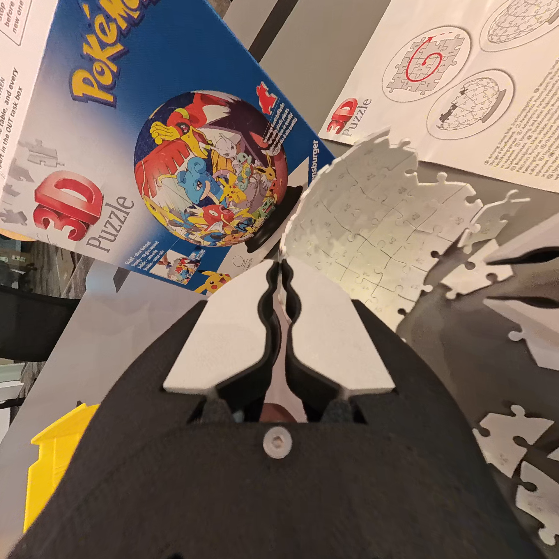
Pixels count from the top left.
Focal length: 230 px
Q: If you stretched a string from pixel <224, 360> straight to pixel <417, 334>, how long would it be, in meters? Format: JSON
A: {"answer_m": 0.158}
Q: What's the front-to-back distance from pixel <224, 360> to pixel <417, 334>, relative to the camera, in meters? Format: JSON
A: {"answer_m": 0.104}
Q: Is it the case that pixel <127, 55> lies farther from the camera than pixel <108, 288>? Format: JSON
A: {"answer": false}
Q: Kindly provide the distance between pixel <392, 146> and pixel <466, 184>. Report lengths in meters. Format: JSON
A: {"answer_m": 0.051}
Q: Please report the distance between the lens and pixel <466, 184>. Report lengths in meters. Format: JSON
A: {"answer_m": 0.140}
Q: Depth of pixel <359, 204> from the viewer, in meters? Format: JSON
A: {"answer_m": 0.169}
